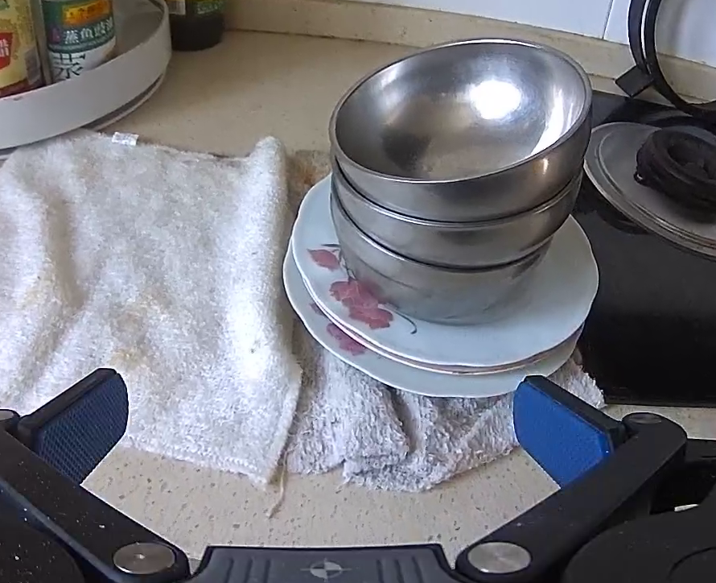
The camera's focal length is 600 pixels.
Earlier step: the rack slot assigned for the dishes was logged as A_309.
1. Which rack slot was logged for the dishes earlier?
Slot A_309.
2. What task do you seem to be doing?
I seem to be handling or tidying dishes on a kitchen counter.
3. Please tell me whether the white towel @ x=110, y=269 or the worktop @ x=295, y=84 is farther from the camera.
The worktop, by depth.
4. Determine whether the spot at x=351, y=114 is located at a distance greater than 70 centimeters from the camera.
No
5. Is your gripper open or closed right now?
My gripper is open.
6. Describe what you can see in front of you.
I see three stacked metal bowls on floral plates on a kitchen counter, with pale towels beside and under them, a black stove on the right and some bottles or jars in a white tray at the back left.
